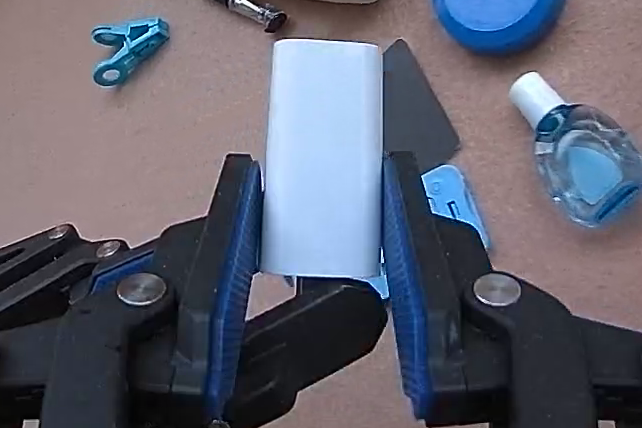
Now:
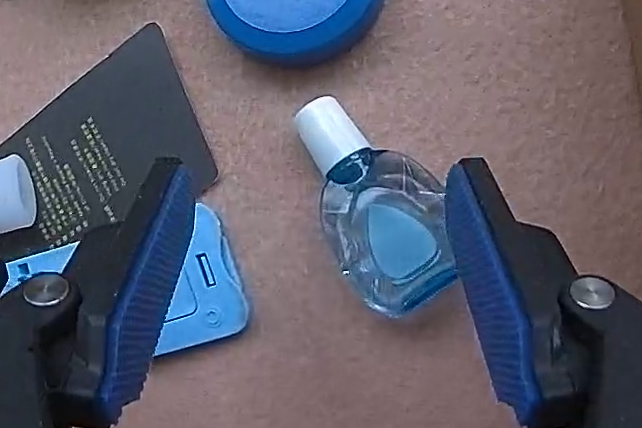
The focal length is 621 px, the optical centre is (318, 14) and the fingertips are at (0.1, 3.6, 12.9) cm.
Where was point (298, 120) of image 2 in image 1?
[512, 94]
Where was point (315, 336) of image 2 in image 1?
[537, 255]
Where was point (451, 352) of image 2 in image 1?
[636, 257]
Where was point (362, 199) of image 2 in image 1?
[562, 142]
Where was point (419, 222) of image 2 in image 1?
[605, 155]
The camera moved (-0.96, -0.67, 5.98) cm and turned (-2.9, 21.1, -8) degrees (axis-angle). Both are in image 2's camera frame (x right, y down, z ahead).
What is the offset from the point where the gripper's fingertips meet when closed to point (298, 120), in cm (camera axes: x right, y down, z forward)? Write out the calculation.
In image 1: (512, 94)
Lens distortion: too large to triangulate
Estimated depth ≈ 15.1 cm
Right of the camera = (x - centre x) × depth / focal length = (298 - 318) × 15.1 / 621 = -0.5 cm
Down from the camera = (y - centre y) × depth / focal length = (120 - 14) × 15.1 / 621 = 2.6 cm
From the fingertips = (right, down, depth) - fingertips = (-0.5, 2.6, 15.1) - (0.1, 3.6, 12.9) = (-0.6, -1.0, 2.2) cm
If I closed now, would that point be between the fingertips? no
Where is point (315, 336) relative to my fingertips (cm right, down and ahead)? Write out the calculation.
In image 1: (537, 255)
Lens distortion: large, but it has little effect on this depth
Without the rotation = (537, 255) rotated by (2.9, -21.1, 8) degrees = (268, 220)
Parallax in y = 220 - 336 = -116 px
Pixels from centre = 220 - 14 = 206 px
Depth = (focal length × move down - pixels from centre × move ahead) / parallax = (621 × (-0.67) - 206 × 5.98) / (-116) = (-416.07 - 1231.88) / (-116) = -1647.95 / (-116) = 14.2 cm
Right of the camera ≈ -0.1 cm
Down from the camera ≈ 8.1 cm
From the fingertips = (right, down, depth) - fingertips = (-0.1, 8.1, 14.2) - (0.1, 3.6, 12.9) = (-0.2, 4.5, 1.3) cm
If I closed now, would that point be between the fingertips? no
